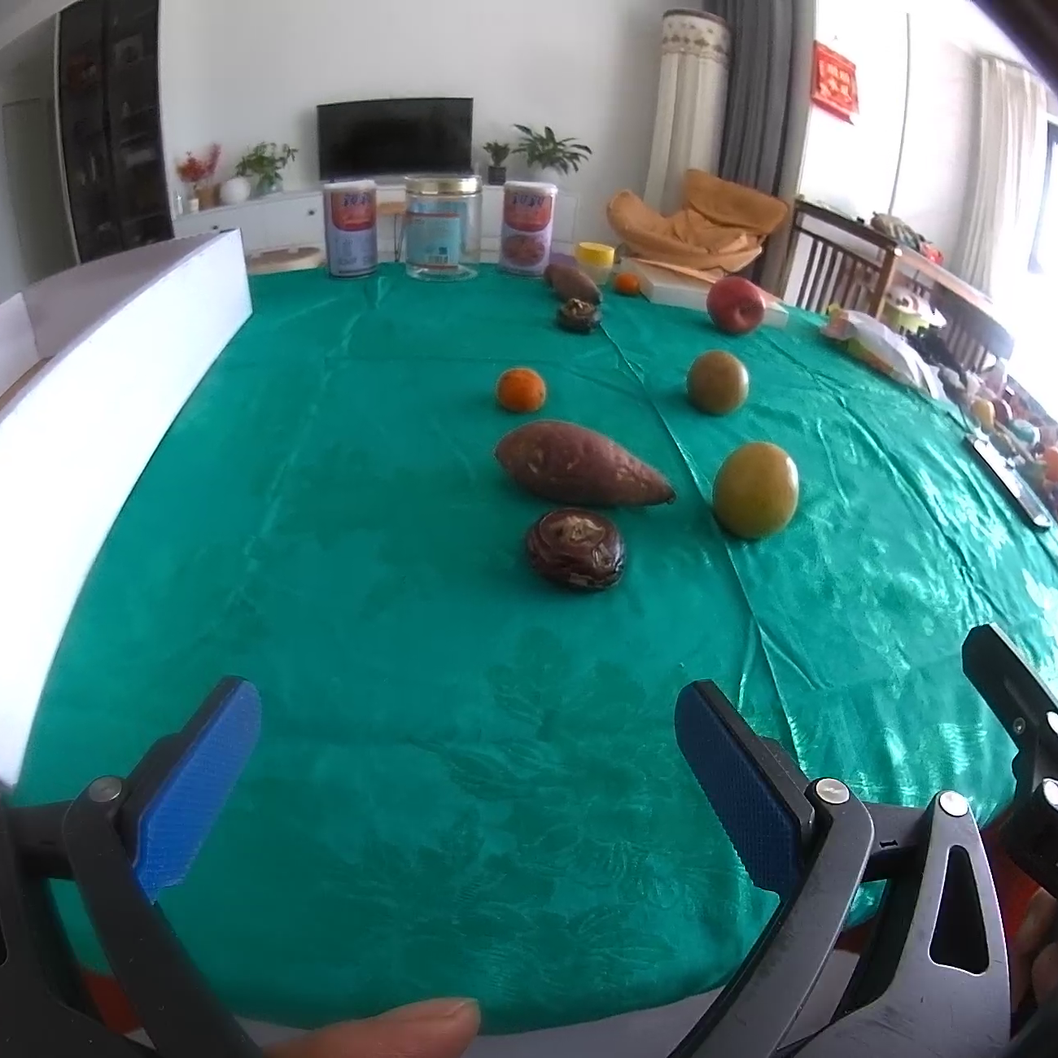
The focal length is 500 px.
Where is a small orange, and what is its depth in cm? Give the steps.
Position in the image: (521, 390)
Edge pixels: (496, 391), (547, 391)
Size in the image = 547 - 496 = 51 px
Actual size ~ 3.3 cm
Distance = focal length * actual size / size in the image = 500 * 3.3 / 51 = 32.4 cm
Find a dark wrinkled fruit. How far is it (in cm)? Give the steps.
Position in the image: (575, 548)
Edge pixels: (526, 550), (624, 550)
Size in the image = 624 - 526 = 98 px
Actual size ~ 4.3 cm
Distance = focal length * actual size / size in the image = 500 * 4.3 / 98 = 21.9 cm
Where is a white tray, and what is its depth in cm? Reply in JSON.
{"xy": [65, 456], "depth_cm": 19.0}
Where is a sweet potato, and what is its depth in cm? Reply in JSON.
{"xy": [582, 475], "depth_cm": 23.6}
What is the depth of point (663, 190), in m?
2.161
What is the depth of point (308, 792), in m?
0.152
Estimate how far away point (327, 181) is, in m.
2.287
